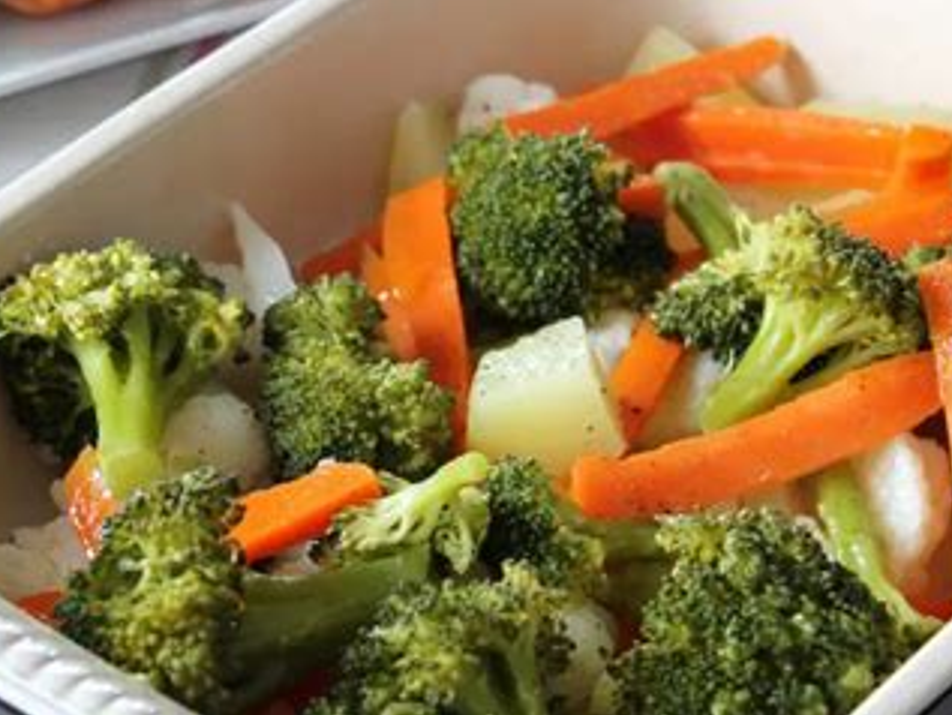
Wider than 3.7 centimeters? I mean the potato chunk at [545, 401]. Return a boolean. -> False
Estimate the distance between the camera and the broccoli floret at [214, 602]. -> About 63.0 centimeters.
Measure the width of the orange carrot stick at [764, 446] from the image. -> About 1.3 centimeters.
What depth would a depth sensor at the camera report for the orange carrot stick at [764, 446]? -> About 68.3 centimeters.
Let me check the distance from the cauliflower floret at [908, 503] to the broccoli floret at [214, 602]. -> About 13.4 centimeters.
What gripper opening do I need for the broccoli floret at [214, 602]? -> About 3.9 centimeters.
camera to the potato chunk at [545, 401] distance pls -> About 69.9 centimeters.
